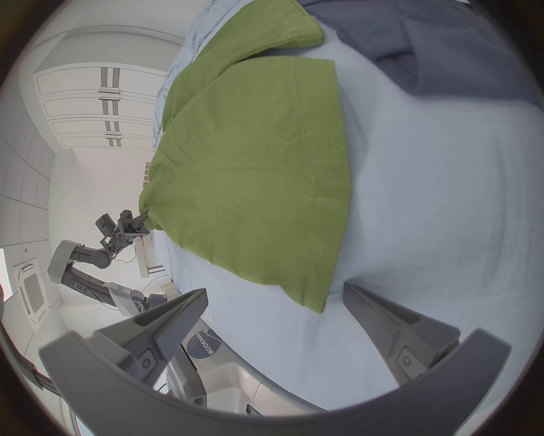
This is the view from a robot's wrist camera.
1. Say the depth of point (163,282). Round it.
Approximately 100in.
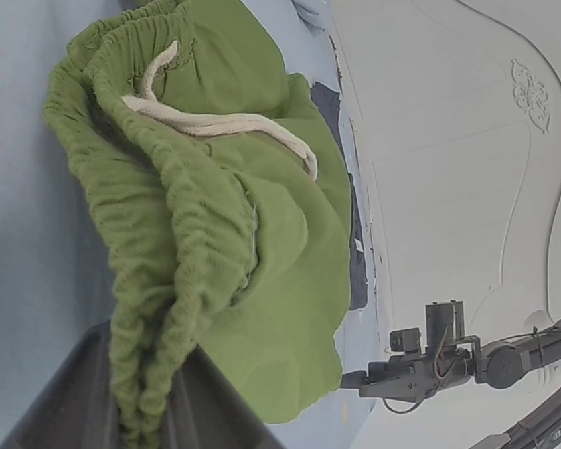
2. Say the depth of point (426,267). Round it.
Approximately 39in.
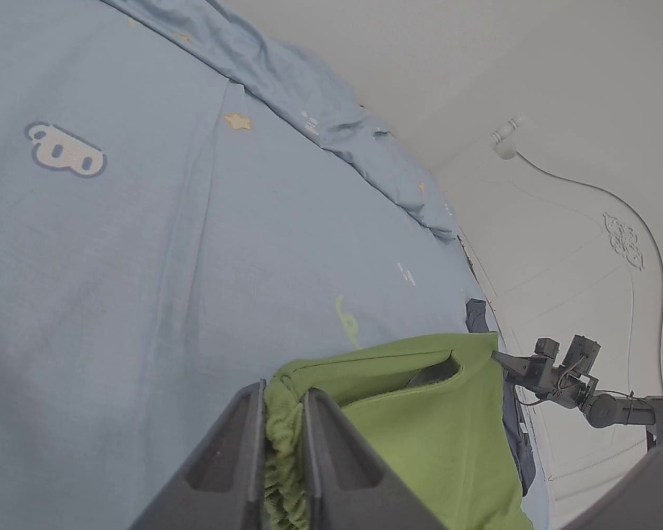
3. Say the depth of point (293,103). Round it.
Approximately 15in.
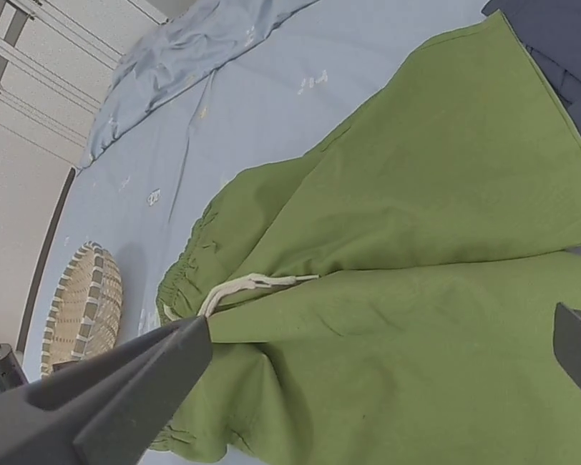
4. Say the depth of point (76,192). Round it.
Approximately 49in.
